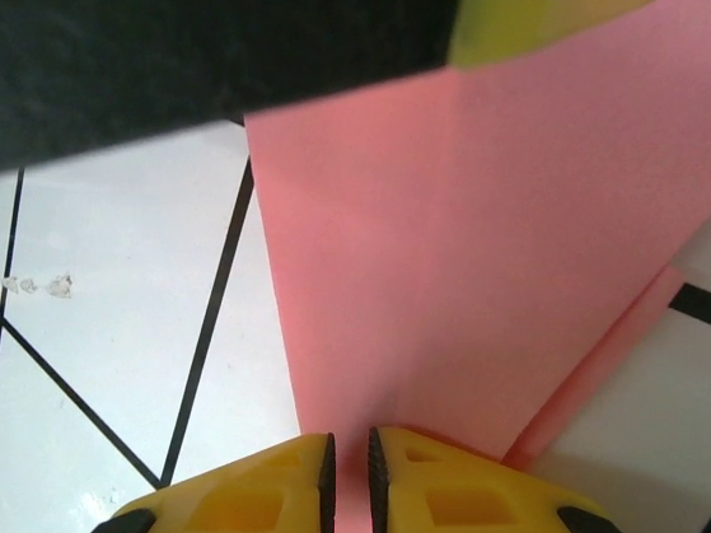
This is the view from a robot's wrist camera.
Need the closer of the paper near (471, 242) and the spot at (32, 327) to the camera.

paper near (471, 242)

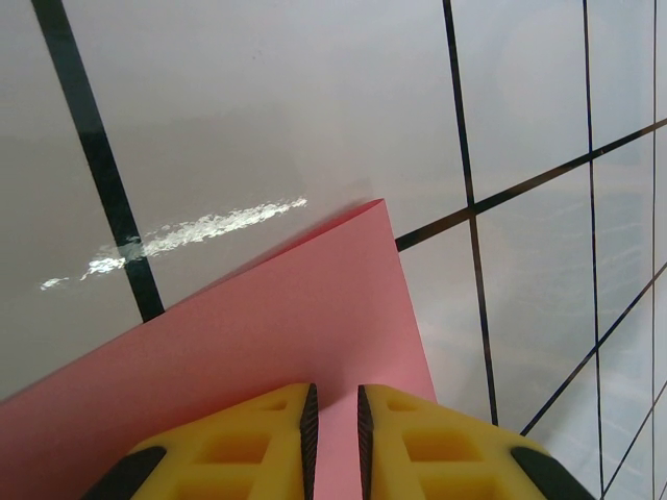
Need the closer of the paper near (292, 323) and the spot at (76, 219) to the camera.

spot at (76, 219)

